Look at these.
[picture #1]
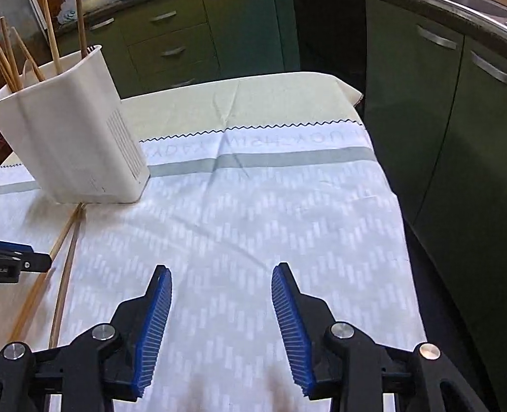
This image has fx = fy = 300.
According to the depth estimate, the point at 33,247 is 11 in from the camera.
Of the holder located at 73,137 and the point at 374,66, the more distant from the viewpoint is the point at 374,66.
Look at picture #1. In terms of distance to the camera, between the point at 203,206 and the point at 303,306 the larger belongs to the point at 203,206.
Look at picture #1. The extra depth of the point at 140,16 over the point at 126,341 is 48 in.
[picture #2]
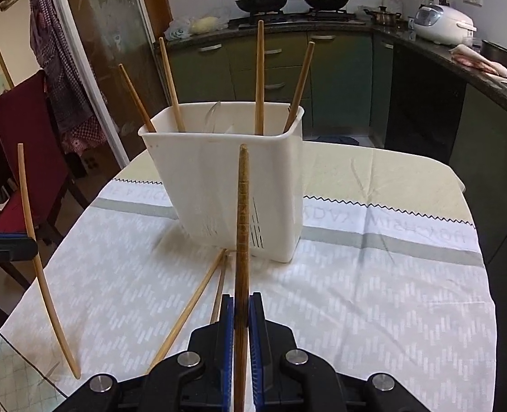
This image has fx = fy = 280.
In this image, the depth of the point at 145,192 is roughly 17 in.
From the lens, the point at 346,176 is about 16 in away.
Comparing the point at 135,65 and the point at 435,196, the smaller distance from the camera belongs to the point at 435,196.
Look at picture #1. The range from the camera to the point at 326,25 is 41 in.
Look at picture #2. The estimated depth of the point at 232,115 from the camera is 10 in.
